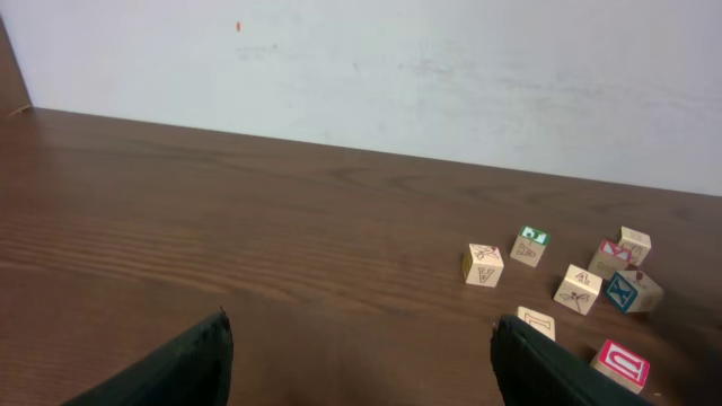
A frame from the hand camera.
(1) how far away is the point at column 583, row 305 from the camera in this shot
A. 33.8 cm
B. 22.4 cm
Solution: A
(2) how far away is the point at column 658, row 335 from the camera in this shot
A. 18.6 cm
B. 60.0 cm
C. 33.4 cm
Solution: C
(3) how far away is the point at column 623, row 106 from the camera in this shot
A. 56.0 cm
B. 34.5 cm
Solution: A
